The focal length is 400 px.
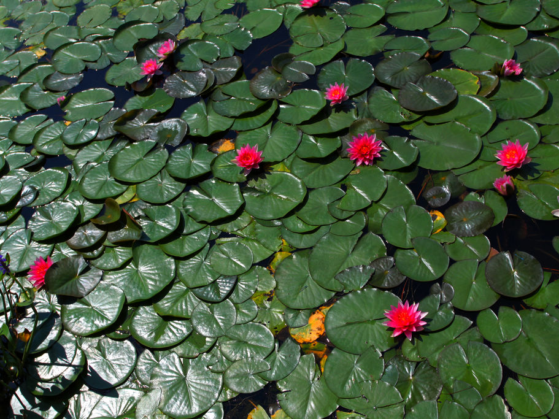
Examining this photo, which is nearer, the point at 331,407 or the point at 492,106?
the point at 331,407

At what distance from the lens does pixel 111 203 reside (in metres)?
3.46

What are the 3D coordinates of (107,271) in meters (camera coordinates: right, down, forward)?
(-1.44, 0.52, 3.32)

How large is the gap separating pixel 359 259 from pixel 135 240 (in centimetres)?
186

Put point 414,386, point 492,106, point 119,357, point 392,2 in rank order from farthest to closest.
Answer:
1. point 392,2
2. point 492,106
3. point 119,357
4. point 414,386

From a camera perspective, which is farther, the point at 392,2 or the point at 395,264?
the point at 392,2

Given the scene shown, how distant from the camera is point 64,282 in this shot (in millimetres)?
3260

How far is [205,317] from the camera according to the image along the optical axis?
118 inches

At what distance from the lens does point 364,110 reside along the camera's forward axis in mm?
3870

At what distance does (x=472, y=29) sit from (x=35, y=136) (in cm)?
489

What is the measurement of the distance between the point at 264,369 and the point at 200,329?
0.57 metres

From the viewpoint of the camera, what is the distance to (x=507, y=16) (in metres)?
4.24

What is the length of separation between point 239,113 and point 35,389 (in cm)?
290

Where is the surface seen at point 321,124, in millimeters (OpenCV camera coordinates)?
(404, -824, 3815)

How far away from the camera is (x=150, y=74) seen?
4555 mm

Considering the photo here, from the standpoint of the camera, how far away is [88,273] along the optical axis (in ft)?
10.9

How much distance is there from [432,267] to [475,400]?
2.92ft

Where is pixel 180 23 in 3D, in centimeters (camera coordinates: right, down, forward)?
(-133, -249, 530)

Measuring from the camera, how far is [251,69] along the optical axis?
15.2 feet

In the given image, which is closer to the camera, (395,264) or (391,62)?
(395,264)

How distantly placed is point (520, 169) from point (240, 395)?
9.28 ft

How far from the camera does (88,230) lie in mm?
3505

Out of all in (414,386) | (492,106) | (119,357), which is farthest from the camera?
(492,106)
